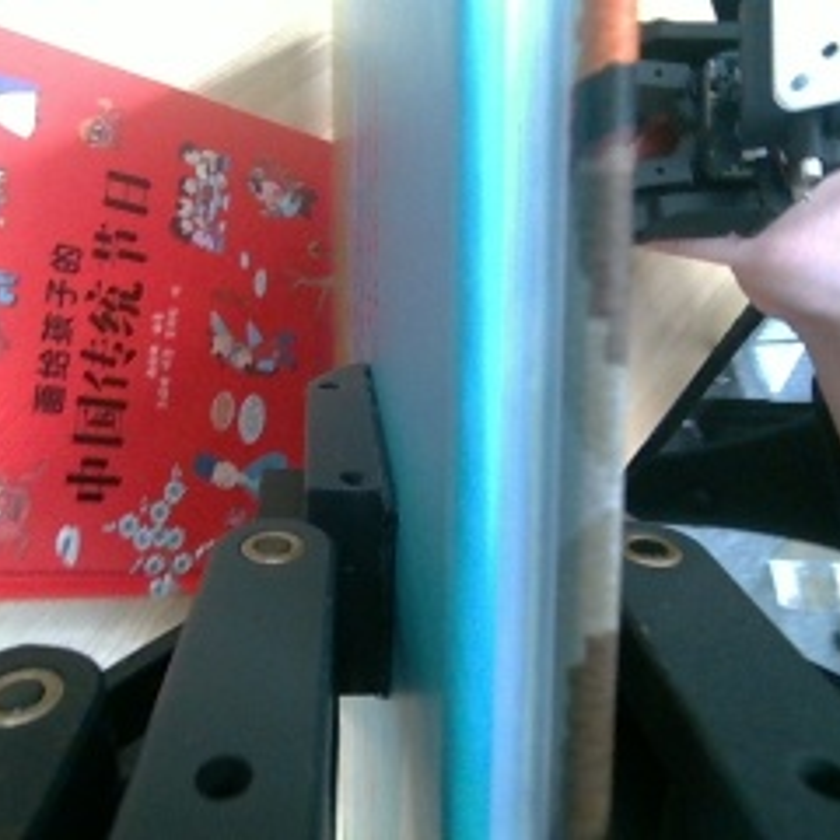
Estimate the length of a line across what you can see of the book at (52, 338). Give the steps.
Actual size ~ 17.6 cm
Endpoints: (21, 597), (86, 59)
Size in the image = sqrt((86 - 21)**2 + (597 - 59)**2) = 542 px
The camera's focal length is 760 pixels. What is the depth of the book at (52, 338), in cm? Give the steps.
Depth = focal length * actual size / size in the image = 760 * 17.6 / 542 = 24.7 cm
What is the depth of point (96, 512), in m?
0.253
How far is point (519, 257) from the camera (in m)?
0.054
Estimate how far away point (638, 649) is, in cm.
6.3
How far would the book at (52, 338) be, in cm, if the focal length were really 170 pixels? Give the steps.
Depth = focal length * actual size / size in the image = 170 * 17.6 / 542 = 5.5 cm
